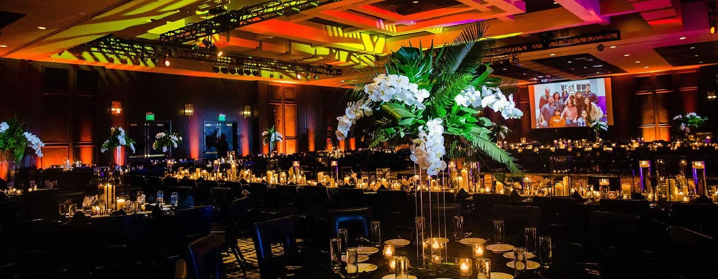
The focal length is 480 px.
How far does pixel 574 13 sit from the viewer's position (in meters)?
8.40

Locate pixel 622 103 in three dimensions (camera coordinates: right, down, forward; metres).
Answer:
(9.98, -1.35, 18.25)

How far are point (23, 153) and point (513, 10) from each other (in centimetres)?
926

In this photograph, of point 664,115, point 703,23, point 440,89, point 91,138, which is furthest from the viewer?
point 664,115

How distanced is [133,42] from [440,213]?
9.46 meters

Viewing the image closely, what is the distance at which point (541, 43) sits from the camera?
11.0 metres

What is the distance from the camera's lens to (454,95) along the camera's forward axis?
6.95 ft

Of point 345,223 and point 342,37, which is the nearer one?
point 345,223

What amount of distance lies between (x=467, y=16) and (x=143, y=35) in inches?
275

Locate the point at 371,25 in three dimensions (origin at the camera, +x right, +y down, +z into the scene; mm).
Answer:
(265, -2394, 10109)

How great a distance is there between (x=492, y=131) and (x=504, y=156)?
0.32 metres

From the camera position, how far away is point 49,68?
11.7 m

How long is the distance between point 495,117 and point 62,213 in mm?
18823

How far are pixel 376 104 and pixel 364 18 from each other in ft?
26.5

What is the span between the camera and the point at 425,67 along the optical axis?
2266 millimetres

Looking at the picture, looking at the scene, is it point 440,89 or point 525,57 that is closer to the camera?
point 440,89

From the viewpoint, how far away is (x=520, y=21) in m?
10.3

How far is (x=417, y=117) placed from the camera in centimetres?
220

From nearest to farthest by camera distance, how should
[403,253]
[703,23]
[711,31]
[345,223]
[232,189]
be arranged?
[403,253], [345,223], [232,189], [711,31], [703,23]

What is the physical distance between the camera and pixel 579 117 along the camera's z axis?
61.0ft

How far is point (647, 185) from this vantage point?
4.68 m

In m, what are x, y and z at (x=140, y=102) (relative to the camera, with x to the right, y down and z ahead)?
(-6.05, -1.02, 13.35)

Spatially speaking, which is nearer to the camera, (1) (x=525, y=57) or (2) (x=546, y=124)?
(1) (x=525, y=57)
